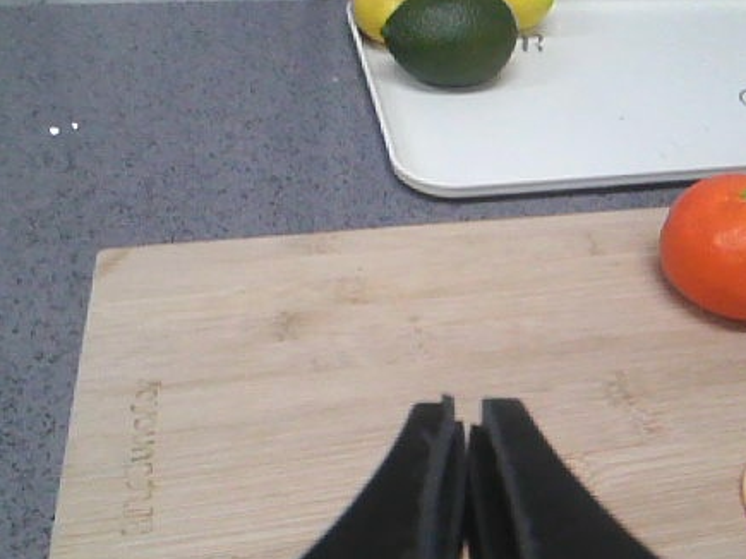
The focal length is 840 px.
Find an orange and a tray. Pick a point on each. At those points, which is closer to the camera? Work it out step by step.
Orange: pixel (745, 237), depth ~ 35.5 cm
Tray: pixel (638, 84), depth ~ 58.3 cm
Depths: 35.5 < 58.3
Answer: orange
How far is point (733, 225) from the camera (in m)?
0.359
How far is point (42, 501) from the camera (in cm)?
30.1
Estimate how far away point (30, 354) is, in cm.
35.3
